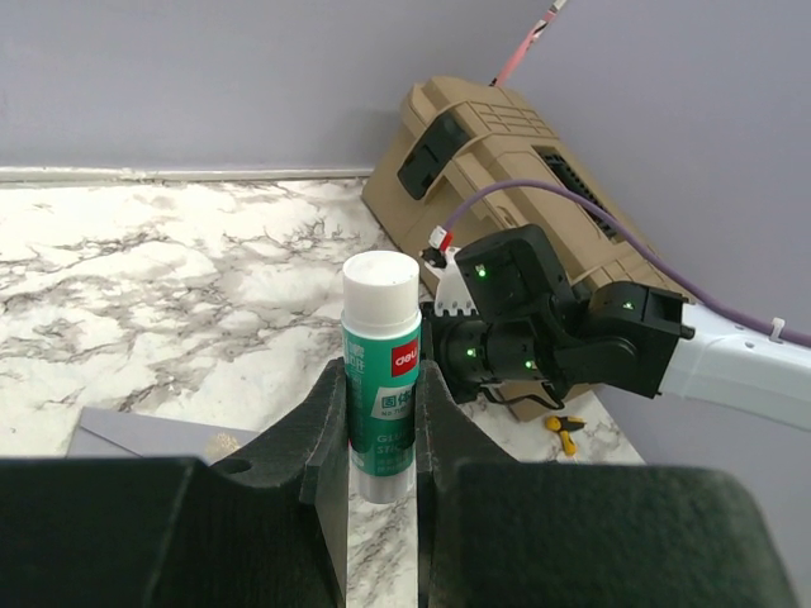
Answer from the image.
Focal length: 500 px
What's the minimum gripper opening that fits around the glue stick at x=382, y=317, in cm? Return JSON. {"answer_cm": 1.7}
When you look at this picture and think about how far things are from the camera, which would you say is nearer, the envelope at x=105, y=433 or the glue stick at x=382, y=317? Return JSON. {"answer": "glue stick"}
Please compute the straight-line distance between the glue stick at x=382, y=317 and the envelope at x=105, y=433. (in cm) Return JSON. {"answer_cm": 36.8}
